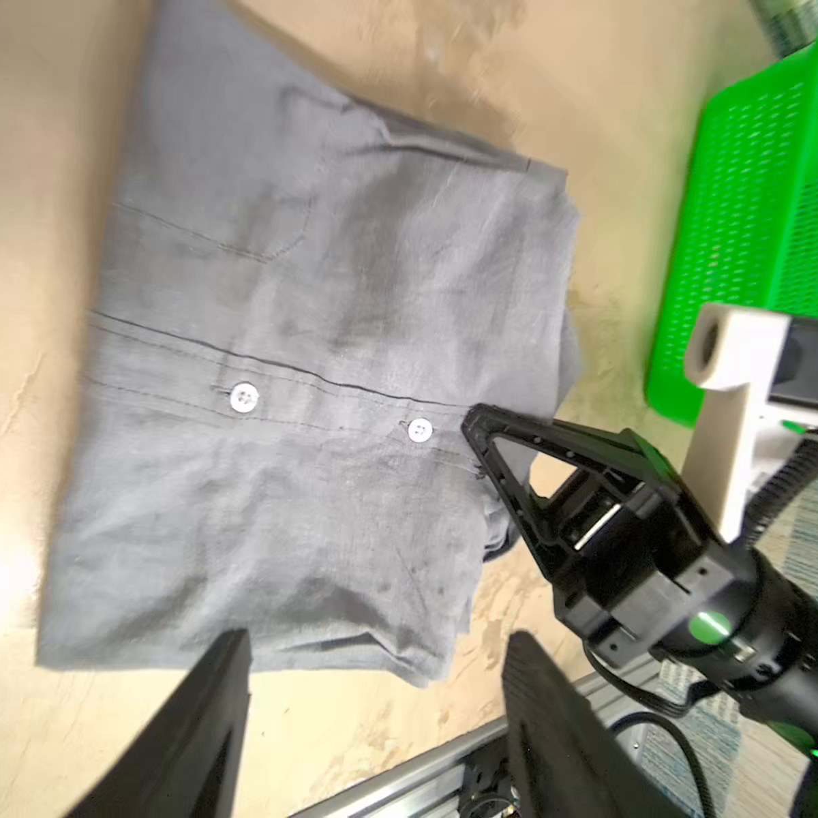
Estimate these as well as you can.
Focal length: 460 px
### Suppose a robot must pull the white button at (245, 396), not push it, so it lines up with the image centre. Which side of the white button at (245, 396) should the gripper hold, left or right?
right

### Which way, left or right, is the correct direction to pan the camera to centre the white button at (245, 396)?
left

